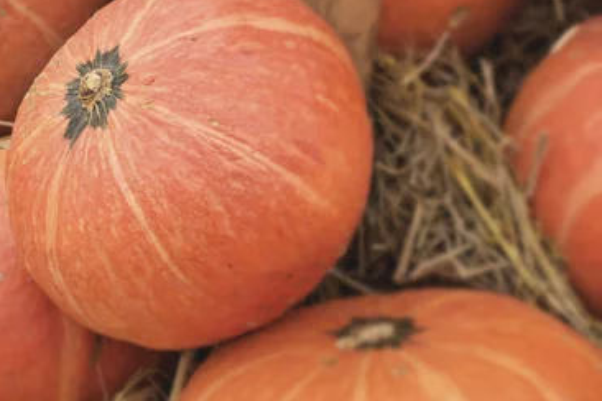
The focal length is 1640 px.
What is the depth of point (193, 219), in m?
0.908
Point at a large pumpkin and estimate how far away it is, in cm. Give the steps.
Position in the image: (189, 161)
Opposite edges: (78, 319), (301, 4)
Size in the image = √((301 − 78)² + (319 − 4)²) = 386 px
Actual size ≈ 21.9 cm
Depth = focal length × actual size ÷ size in the image = 1640 × 21.9 ÷ 386 = 93.0 cm
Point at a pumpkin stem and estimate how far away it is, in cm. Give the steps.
Position in the image: (375, 332)
Opposite edges: (336, 337), (420, 329)
Size in the image = √((420 − 336)² + (337 − 329)²) = 84 px
Actual size ≈ 5.0 cm
Depth = focal length × actual size ÷ size in the image = 1640 × 5.0 ÷ 84 = 97.6 cm
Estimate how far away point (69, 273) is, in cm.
94.8
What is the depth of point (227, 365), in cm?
100.0
